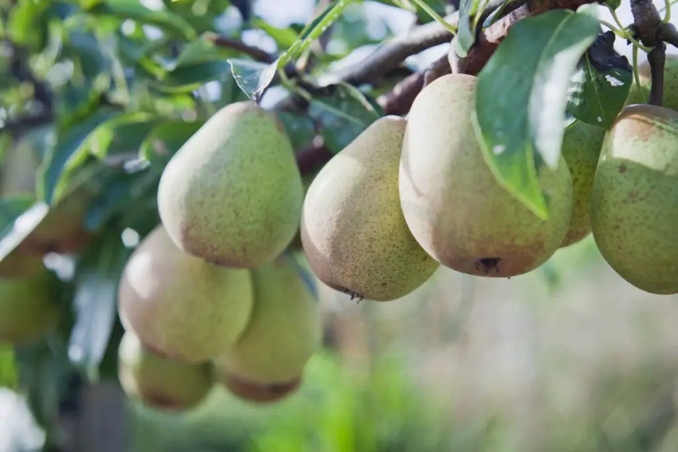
> Estimate the ripe pear located at <473, 192>'s real width, not how big it looks in the image. I need it in mm.
69
> What depth does the camera see the leaf located at <529, 99> at? I need it in mm.
401
